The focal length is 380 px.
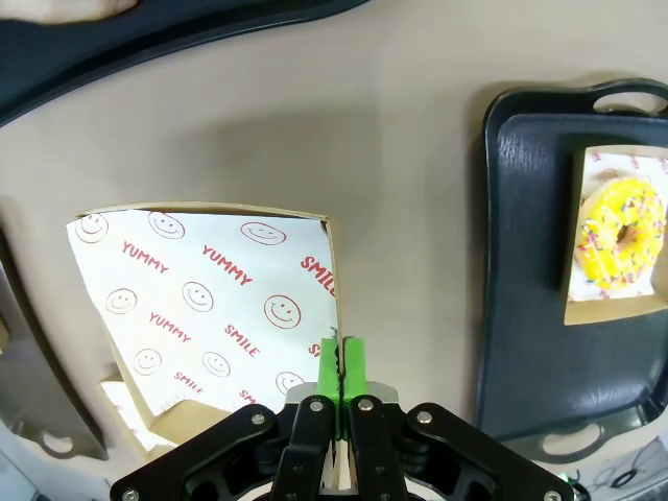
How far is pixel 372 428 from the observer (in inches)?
3.56

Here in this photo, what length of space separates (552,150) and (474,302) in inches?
5.54

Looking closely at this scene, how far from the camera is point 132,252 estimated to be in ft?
0.47

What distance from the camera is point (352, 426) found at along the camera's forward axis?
0.303 ft

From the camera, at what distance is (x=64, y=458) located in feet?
1.43

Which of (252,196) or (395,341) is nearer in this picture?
(252,196)

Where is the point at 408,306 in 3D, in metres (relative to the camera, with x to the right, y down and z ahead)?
(0.058, 0.040, 0.312)

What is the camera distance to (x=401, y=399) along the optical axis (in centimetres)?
35.6

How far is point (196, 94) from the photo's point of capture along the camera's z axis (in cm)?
25.0

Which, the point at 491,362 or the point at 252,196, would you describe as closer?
the point at 252,196

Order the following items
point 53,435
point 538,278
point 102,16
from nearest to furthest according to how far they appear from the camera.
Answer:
point 102,16 → point 538,278 → point 53,435

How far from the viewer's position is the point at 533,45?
217 millimetres

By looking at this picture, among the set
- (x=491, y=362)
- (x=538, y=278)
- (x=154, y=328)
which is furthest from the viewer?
(x=491, y=362)

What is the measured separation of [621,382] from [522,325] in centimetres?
18.7

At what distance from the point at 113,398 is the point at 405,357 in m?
0.33

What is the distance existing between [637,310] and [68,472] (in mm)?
909

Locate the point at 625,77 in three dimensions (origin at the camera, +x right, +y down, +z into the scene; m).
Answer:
(0.225, -0.142, 0.212)

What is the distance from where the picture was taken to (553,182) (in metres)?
0.26

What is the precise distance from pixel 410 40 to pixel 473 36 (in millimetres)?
45

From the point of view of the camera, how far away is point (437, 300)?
0.31 metres

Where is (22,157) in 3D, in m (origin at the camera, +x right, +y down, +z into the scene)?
(-0.313, -0.101, 0.271)

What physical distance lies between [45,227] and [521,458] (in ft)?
1.36
